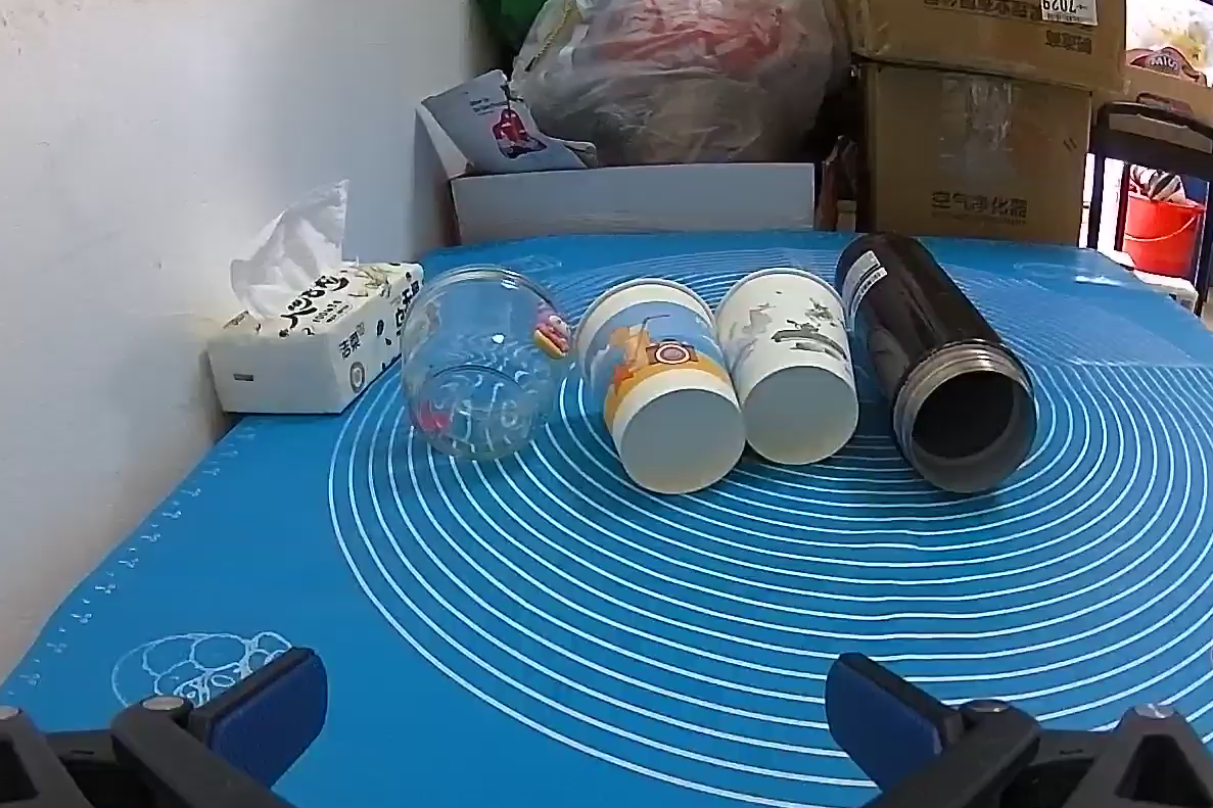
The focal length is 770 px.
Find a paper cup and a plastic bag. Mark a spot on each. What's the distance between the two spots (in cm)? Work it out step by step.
Paper cup: at (651, 354), depth ≈ 29.9 cm
Plastic bag: at (680, 64), depth ≈ 67.6 cm
Gap in the image plane ≈ 36.4 cm
Depth gap = 67.6 − 29.9 = 37.7 cm
Distance = √(gap in the image plane² + depth gap²) = √(36.4² + 37.7²) = 52.4 cm
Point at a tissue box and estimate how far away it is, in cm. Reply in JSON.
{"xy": [305, 360], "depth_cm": 38.9}
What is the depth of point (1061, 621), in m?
0.219
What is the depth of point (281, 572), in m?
0.283
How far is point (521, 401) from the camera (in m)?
0.323
